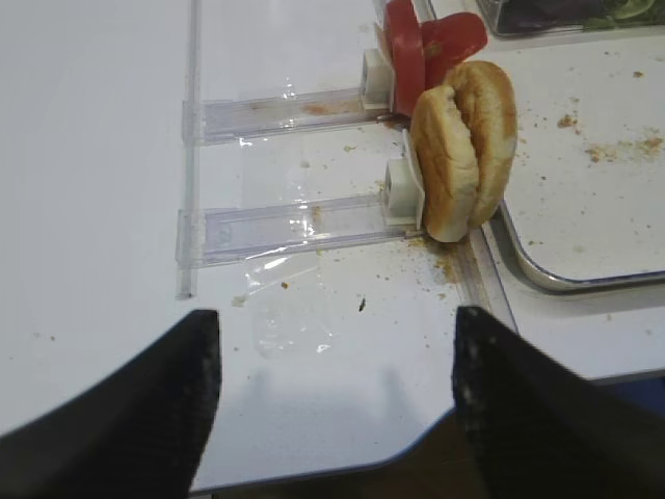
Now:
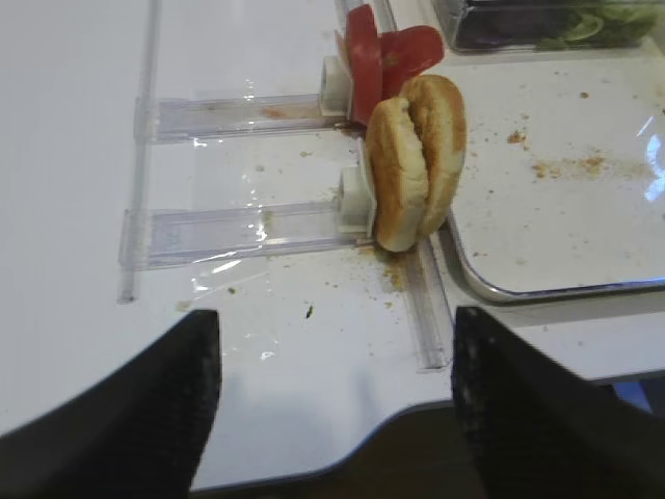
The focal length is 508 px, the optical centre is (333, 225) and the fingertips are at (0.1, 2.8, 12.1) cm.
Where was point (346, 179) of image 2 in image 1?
[392, 171]
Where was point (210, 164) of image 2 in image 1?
[256, 163]
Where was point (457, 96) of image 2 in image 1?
[505, 81]
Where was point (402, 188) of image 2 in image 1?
[451, 178]
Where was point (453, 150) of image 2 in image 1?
[503, 136]
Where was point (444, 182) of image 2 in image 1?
[495, 169]
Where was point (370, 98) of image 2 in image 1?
[413, 88]
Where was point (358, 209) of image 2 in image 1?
[406, 201]
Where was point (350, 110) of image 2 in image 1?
[393, 102]
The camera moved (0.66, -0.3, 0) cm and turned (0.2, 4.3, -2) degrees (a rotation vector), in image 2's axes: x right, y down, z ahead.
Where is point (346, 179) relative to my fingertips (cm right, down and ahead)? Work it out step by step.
Match in image 1: (392, 171)
Lens distortion: small
Corrected for the turn = (392, 171) rotated by (-0.2, -4.3, 2) degrees = (355, 175)
Parallax in x = 355 − 346 = 9 px, too small to triangulate
Depth ≈ 29.8 cm
Right of the camera = (x − centre x) × depth ÷ focal length = (346 − 333) × 29.8 ÷ 508 = 0.8 cm
Down from the camera = (y − centre y) × depth ÷ focal length = (179 − 225) × 29.8 ÷ 508 = -2.7 cm
From the fingertips = (right, down, depth) − fingertips = (0.8, -2.7, 29.8) − (0.1, 2.8, 12.1) = (0.7, -5.5, 17.7) cm
If I closed now, would that point be between the fingertips? no
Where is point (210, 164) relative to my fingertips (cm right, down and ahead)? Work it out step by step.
Match in image 1: (256, 163)
Lens distortion: small
Corrected for the turn = (256, 163) rotated by (-0.2, -4.3, 2) degrees = (219, 161)
Parallax in x = 219 − 210 = 9 px, too small to triangulate
Depth ≈ 35.6 cm
Right of the camera = (x − centre x) × depth ÷ focal length = (210 − 333) × 35.6 ÷ 508 = -8.6 cm
Down from the camera = (y − centre y) × depth ÷ focal length = (164 − 225) × 35.6 ÷ 508 = -4.3 cm
From the fingertips = (right, down, depth) − fingertips = (-8.6, -4.3, 35.6) − (0.1, 2.8, 12.1) = (-8.7, -7.1, 23.5) cm
If I closed now, would that point be between the fingertips? no
